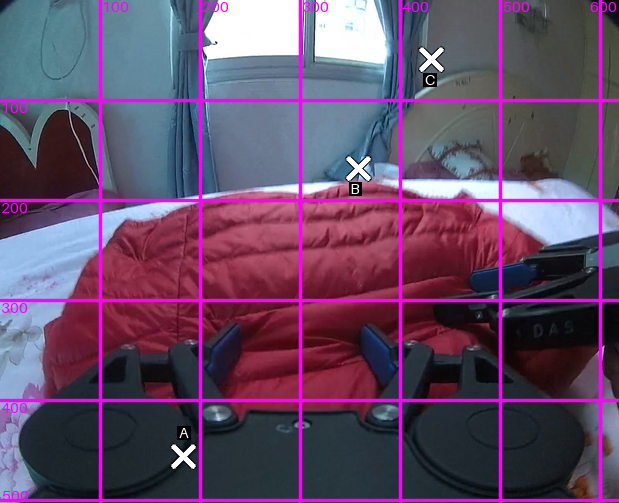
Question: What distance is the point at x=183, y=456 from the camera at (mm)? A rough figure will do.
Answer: 46

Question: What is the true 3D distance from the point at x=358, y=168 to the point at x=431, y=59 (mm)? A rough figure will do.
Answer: 718

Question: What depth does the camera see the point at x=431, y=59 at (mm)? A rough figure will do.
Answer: 1043

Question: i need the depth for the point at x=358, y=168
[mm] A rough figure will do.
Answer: 1195

